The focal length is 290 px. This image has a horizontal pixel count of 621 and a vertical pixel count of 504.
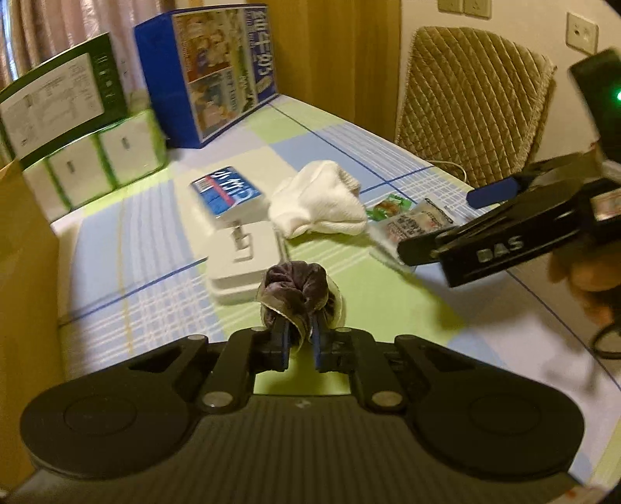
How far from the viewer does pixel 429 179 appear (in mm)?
318

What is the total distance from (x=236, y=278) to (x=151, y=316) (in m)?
0.081

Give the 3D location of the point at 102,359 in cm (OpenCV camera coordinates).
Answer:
(-15.6, 8.9, 17.2)

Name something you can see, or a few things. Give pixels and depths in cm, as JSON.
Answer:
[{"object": "dark purple velvet scrunchie", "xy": [297, 290], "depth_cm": 14.5}, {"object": "padded chair", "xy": [474, 104], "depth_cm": 57.2}]

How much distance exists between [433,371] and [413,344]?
0.72 inches

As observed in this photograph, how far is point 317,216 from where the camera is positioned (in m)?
0.230

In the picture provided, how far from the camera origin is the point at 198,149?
1.361ft

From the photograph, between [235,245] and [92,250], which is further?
[92,250]

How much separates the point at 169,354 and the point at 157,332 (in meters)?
0.135

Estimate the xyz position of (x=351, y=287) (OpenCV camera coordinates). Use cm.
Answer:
(3.7, 3.2, 21.4)

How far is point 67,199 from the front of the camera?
1.029 ft

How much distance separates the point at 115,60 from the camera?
0.252 meters

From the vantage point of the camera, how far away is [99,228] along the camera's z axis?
0.957ft

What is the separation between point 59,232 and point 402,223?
424mm

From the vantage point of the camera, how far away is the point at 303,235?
0.259m

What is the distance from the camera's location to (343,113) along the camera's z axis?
78.0 centimetres

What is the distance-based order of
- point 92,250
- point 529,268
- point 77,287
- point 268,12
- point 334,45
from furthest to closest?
point 334,45
point 268,12
point 92,250
point 77,287
point 529,268

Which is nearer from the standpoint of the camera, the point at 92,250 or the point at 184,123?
the point at 92,250
